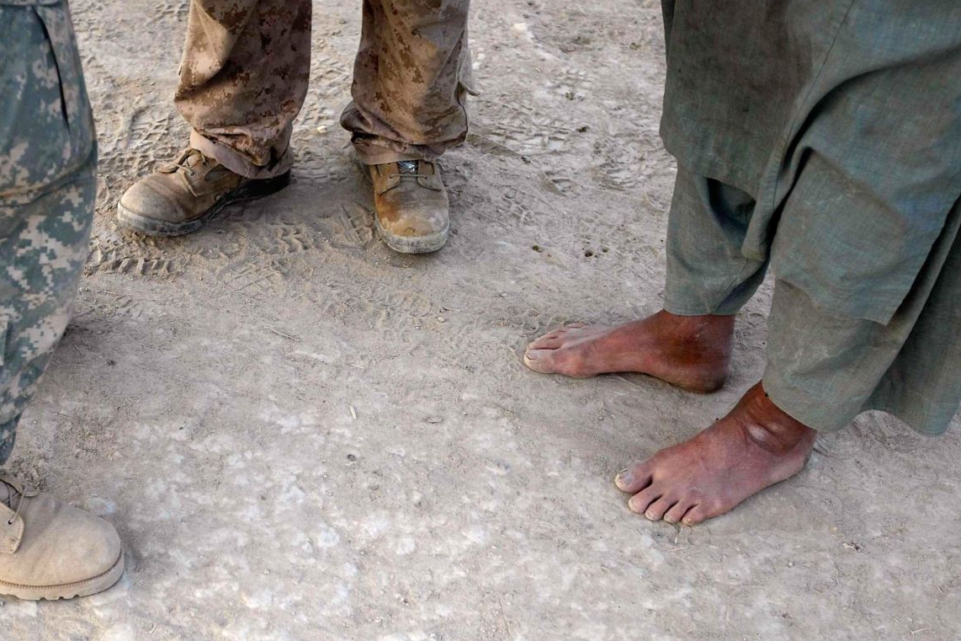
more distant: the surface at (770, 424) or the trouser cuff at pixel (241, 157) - the trouser cuff at pixel (241, 157)
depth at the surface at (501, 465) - 1.62 m
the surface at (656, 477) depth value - 1.59 m
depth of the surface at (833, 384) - 1.47 m
